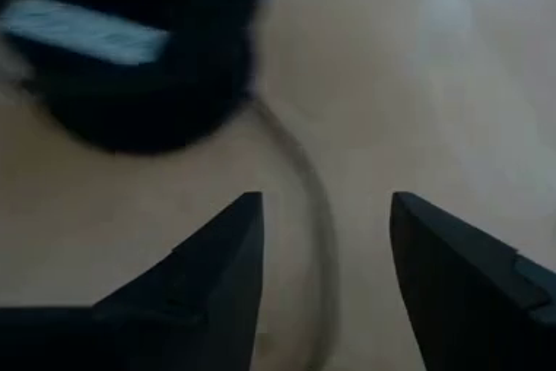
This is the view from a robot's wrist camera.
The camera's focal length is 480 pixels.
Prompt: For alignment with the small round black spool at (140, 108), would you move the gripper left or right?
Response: left

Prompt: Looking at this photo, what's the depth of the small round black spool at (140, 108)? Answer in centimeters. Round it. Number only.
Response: 12

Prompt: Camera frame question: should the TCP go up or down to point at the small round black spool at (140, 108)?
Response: up

